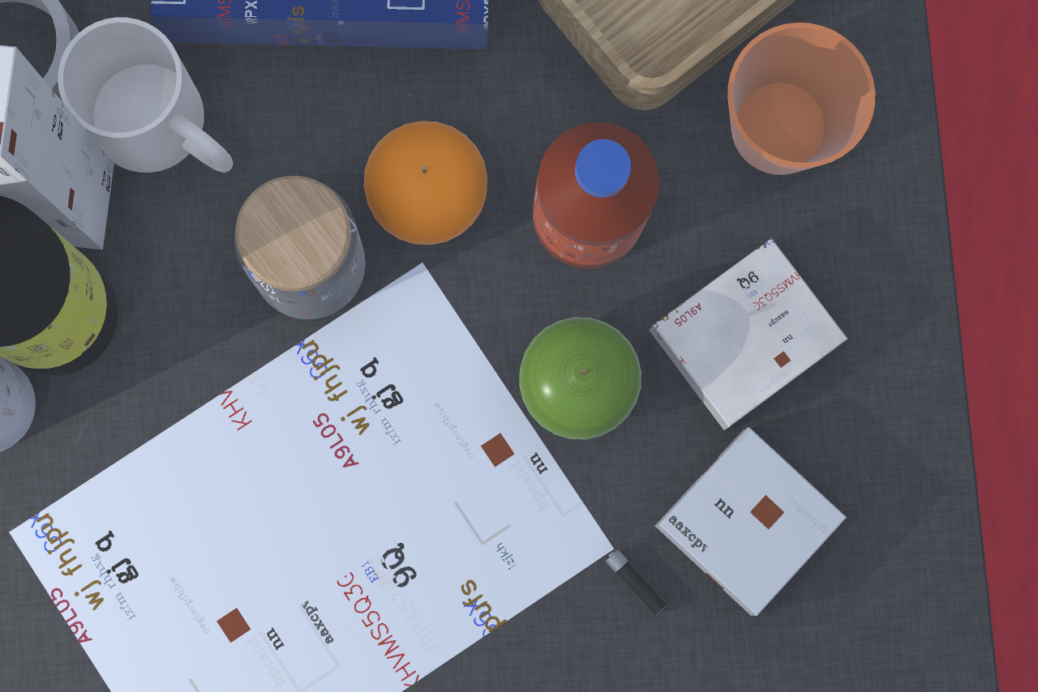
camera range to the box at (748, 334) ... 4.0 ft
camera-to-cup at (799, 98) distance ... 4.2 ft
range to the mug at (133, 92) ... 4.1 ft
